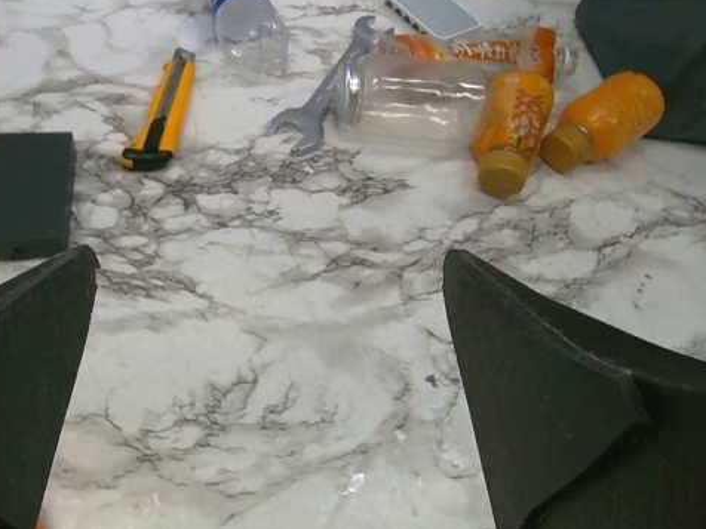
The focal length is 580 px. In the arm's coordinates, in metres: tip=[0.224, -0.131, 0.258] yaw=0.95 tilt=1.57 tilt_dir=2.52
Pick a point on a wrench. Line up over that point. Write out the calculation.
Wrench: at (306, 119)
Spot straight below the gripper: (216, 490)
Error right in the picture: about 0.054 m
Error up in the picture: about 0.304 m
Picture right, in the arm's axes = (cos(yaw), sin(yaw)) = (cos(0.95), sin(0.95)) = (0.582, 0.813)
Picture up, in the arm's axes = (-sin(yaw), cos(yaw)) = (-0.813, 0.582)
Move = error right * picture right + error up * picture up = 0.054 * (0.582, 0.813) + 0.304 * (-0.813, 0.582) = (-0.216, 0.221) m
Target = tip + move = (0.224, -0.131) + (-0.216, 0.221) = (0.008, 0.090) m
Length of the move = sqrt((-0.216)^2 + 0.221^2) = 0.309 m
Lined up already (within 0.02 m)? 0.309 >= 0.02, so no
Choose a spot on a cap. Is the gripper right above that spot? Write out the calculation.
Cap: at (503, 168)
Spot straight below the gripper: (216, 490)
Error right in the picture: about 0.213 m
Error up in the picture: about 0.238 m
Picture right, in the arm's axes = (cos(yaw), sin(yaw)) = (cos(0.95), sin(0.95)) = (0.582, 0.813)
Picture up, in the arm's axes = (-sin(yaw), cos(yaw)) = (-0.813, 0.582)
Move = error right * picture right + error up * picture up = 0.213 * (0.582, 0.813) + 0.238 * (-0.813, 0.582) = (-0.070, 0.312) m
Target = tip + move = (0.224, -0.131) + (-0.070, 0.312) = (0.154, 0.181) m
Length of the move = sqrt((-0.070)^2 + 0.312^2) = 0.320 m
Lined up (within 0.02 m)? 0.320 >= 0.02, so no
